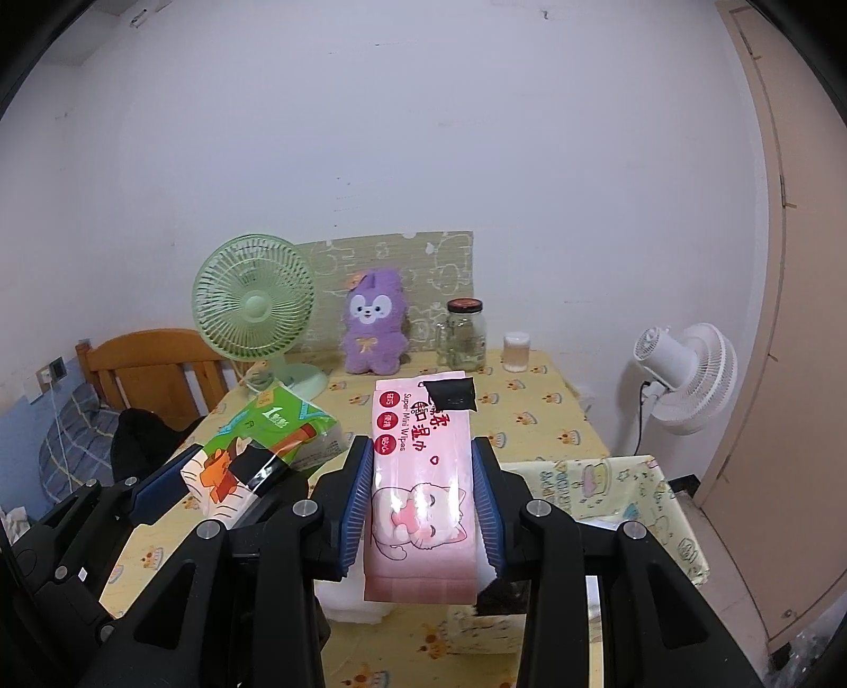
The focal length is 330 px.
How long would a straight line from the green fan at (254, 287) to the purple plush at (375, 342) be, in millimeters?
Approx. 278 mm.

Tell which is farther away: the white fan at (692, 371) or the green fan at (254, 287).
The white fan.

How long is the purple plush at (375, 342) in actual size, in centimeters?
Approx. 22.4 cm.

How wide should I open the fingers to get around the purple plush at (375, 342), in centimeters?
Approx. 12.2 cm.

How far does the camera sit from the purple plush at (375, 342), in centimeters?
Approx. 66.3 cm.

